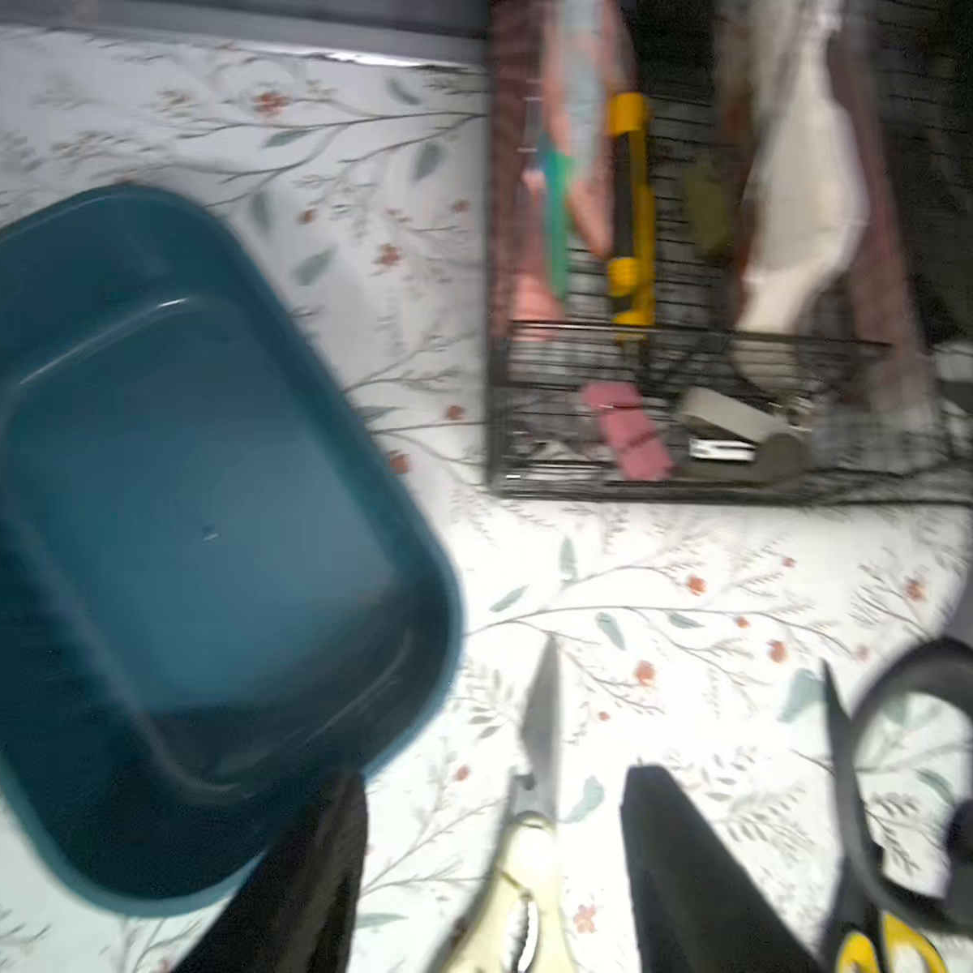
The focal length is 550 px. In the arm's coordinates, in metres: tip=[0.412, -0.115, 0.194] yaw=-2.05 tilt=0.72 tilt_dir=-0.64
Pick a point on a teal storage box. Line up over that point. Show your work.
Teal storage box: pixel (181, 523)
Going straight down, the gripper lands at: (443, 704)
Offset right in the picture ≈ -0.124 m
Offset up in the picture ≈ 0.072 m
Picture right, in the arm's axes = (cos(yaw), sin(yaw)) = (cos(-2.05), sin(-2.05)) = (-0.461, -0.887)
Picture up, in the arm's axes = (-sin(yaw), cos(yaw)) = (0.887, -0.461)
Move = offset right × picture right + offset up × picture up = -0.124 × (-0.461, -0.887) + 0.072 × (0.887, -0.461) = (0.121, 0.077) m
New position = tip + move = (0.412, -0.115) + (0.121, 0.077) = (0.533, -0.038) m
Distance to move = √(0.121² + 0.077²) = 0.143 m
Lined up before the move (within 0.02 m)? 0.143 ≥ 0.02, so no
